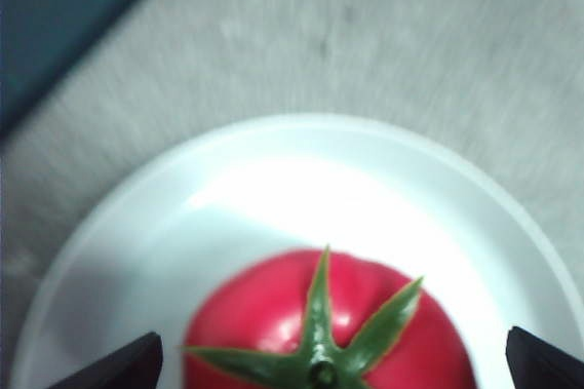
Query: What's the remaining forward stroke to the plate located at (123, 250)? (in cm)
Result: The forward distance from the fingertips along the approach axis to the plate located at (123, 250) is 5 cm.
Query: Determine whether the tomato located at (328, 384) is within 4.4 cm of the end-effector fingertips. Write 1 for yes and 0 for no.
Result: 1
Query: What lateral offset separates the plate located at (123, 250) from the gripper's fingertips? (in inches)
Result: Measured left/right from the fingertips, the plate located at (123, 250) sits 3 in to the left.
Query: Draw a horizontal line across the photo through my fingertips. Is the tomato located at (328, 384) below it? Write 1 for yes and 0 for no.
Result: 1.
